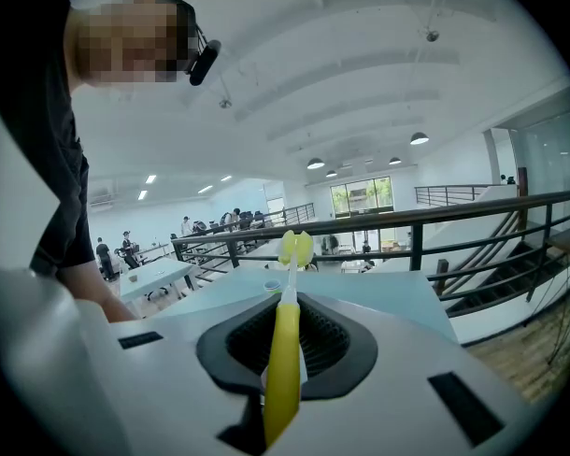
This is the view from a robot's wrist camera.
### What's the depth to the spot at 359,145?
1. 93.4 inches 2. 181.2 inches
2. 181.2 inches

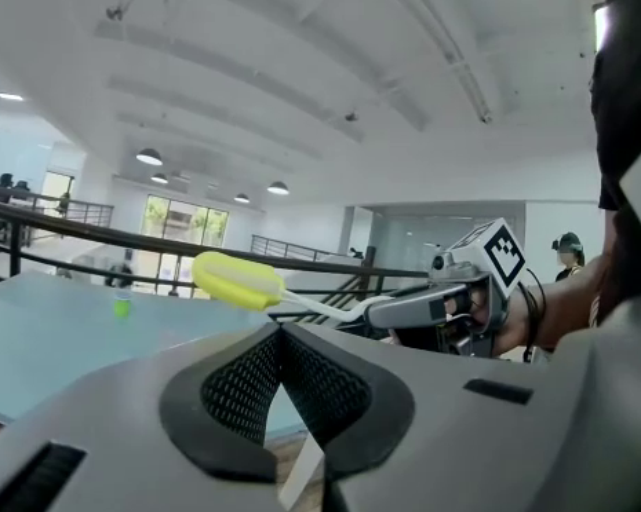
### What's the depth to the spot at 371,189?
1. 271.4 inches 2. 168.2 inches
2. 168.2 inches

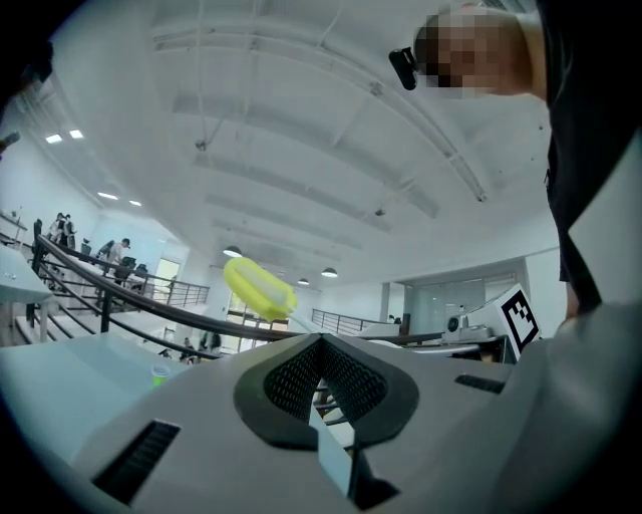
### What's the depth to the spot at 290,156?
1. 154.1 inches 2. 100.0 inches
2. 100.0 inches

